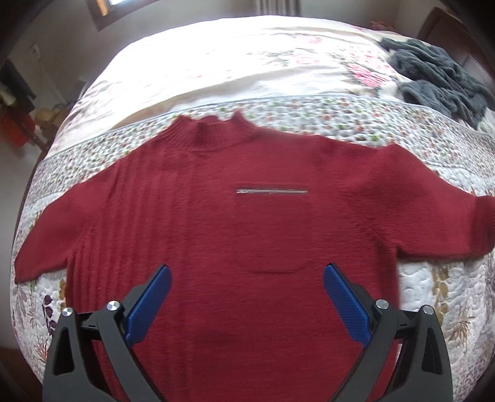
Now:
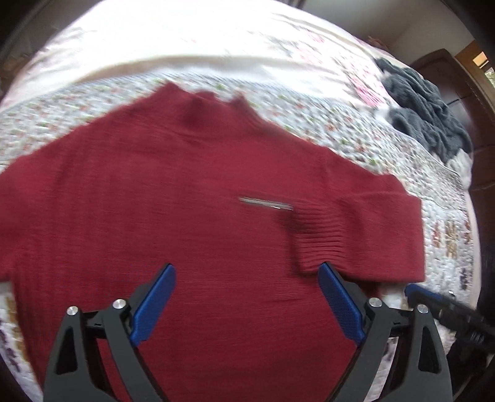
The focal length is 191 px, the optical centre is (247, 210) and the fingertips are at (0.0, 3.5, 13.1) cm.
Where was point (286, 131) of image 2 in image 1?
[280, 131]
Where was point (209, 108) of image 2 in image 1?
[212, 128]
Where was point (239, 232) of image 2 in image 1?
[239, 217]
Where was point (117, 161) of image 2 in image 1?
[149, 177]
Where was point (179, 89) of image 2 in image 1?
[188, 118]
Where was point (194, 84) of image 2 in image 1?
[201, 112]
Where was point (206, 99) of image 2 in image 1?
[209, 122]
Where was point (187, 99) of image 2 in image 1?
[194, 125]
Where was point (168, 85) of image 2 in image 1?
[180, 118]
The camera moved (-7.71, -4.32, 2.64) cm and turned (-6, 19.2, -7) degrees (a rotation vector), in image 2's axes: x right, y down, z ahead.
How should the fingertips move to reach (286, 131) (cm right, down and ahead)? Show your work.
In image 1: (280, 131)
Lens distortion: small
Corrected for the turn = (280, 131) rotated by (6, -19.2, 7) degrees = (227, 108)
Shift in x = 227 - 286 = -59 px
Pixels from centre = 227 - 247 = -20 px
Depth = (focal length · move right - pixels from centre · move ahead) / shift = (191 · (-7.71) - (-20) · 2.64) / (-59) = (-1472.61 - (-52.8)) / (-59) = -1419.81 / (-59) = 24.1 cm
Right of the camera ≈ 5.3 cm
Down from the camera ≈ -10.8 cm
From the fingertips = (right, down, depth) - fingertips = (5.3, -10.8, 24.1) - (0.0, 3.5, 13.1) = (5.3, -14.3, 11.0) cm
Would closing now pinch that exact spot? no
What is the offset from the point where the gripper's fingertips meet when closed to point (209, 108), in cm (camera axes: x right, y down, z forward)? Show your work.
In image 1: (212, 128)
Lens distortion: significant, but it mostly cancels in the depth
Corrected for the turn = (212, 128) rotated by (6, -19.2, 7) degrees = (149, 82)
Shift in x = 149 - 209 = -60 px
Pixels from centre = 149 - 247 = -98 px
Depth = (focal length · move right - pixels from centre · move ahead) / shift = (191 · (-7.71) - (-98) · 2.64) / (-60) = (-1472.61 - (-258.72)) / (-60) = -1213.89 / (-60) = 20.2 cm
Right of the camera ≈ -4.5 cm
Down from the camera ≈ -12.2 cm
From the fingertips = (right, down, depth) - fingertips = (-4.5, -12.2, 20.2) - (0.0, 3.5, 13.1) = (-4.5, -15.7, 7.1) cm
Would closing now pinch that exact spot? no
